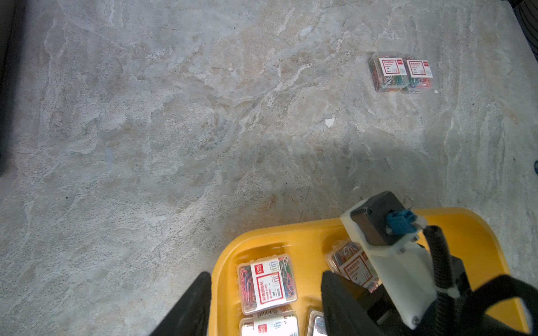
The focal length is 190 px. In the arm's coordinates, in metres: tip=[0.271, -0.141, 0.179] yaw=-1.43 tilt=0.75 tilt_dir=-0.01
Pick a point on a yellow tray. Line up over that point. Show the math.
Yellow tray: at (307, 239)
Spot straight below the gripper: (248, 247)
Gap right in the picture ≈ 0.082 m
Gap up in the picture ≈ 0.008 m
Picture right, in the arm's axes = (cos(yaw), sin(yaw)) = (cos(-1.43), sin(-1.43)) = (0.140, -0.990)
Picture up, in the arm's axes = (-sin(yaw), cos(yaw)) = (0.990, 0.140)
Move = gap right × picture right + gap up × picture up = 0.082 × (0.140, -0.990) + 0.008 × (0.990, 0.140) = (0.019, -0.080) m
Target = tip + move = (0.271, -0.141) + (0.019, -0.080) = (0.290, -0.221) m
Length of the move = √(0.019² + (-0.080)²) = 0.082 m
Already lined up (within 0.02 m)? 0.082 ≥ 0.02, so no
